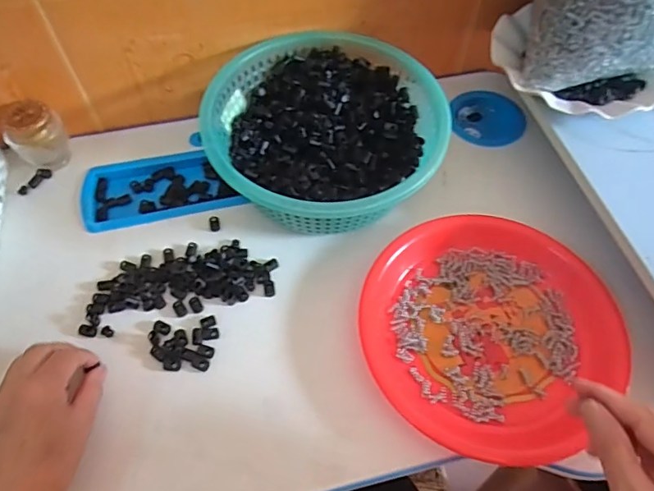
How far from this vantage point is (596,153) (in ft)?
1.675

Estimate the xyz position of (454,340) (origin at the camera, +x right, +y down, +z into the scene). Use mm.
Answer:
(116, 86, 457)

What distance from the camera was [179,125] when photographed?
2.060 feet

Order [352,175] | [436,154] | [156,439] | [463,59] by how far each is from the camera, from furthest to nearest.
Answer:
[463,59] > [352,175] > [436,154] > [156,439]

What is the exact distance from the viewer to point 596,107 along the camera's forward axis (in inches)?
19.94

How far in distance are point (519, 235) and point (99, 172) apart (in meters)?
0.476

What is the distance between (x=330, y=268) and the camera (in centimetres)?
51.2

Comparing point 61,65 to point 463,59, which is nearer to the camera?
point 61,65

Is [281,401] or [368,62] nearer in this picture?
[281,401]

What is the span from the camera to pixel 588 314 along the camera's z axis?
466mm

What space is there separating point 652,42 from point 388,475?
1.591ft

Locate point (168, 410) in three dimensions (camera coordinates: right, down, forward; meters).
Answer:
(-0.135, 0.141, 0.428)

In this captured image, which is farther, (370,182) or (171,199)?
(171,199)

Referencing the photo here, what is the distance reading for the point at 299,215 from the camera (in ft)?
1.563

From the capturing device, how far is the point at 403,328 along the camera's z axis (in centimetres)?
46.4

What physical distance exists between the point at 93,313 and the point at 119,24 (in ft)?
0.999

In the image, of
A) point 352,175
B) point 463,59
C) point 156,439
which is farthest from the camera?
point 463,59

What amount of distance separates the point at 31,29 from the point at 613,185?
0.608m

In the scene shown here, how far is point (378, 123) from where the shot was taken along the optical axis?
559mm

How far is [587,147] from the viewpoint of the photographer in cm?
51.2

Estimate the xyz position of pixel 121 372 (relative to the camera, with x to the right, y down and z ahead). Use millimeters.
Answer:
(-182, 112, 447)

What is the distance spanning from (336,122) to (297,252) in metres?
0.153

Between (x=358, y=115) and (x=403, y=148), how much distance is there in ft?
0.214
